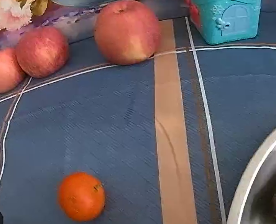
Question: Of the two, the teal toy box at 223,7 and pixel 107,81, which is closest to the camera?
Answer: the teal toy box at 223,7

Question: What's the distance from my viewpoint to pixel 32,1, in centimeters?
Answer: 30.3 cm

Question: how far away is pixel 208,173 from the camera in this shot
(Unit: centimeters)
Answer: 17.0 cm

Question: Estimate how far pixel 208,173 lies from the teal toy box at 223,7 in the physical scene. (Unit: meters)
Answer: 0.172 m

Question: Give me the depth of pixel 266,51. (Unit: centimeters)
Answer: 23.6 cm

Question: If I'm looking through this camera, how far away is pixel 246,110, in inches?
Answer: 7.5 in

